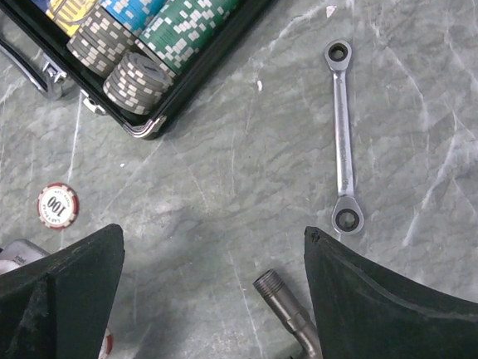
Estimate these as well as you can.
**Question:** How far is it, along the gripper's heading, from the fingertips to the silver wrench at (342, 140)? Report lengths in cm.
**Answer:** 11.1 centimetres.

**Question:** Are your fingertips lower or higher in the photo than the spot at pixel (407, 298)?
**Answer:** Higher.

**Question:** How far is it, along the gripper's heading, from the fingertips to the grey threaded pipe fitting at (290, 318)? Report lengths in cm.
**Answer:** 1.1 centimetres.

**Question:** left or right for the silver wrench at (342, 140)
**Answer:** Right.

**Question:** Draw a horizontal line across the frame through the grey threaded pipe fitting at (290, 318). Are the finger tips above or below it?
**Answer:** Above.

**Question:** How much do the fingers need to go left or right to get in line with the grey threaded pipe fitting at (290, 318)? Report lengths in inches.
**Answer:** 2.0 inches to the right.

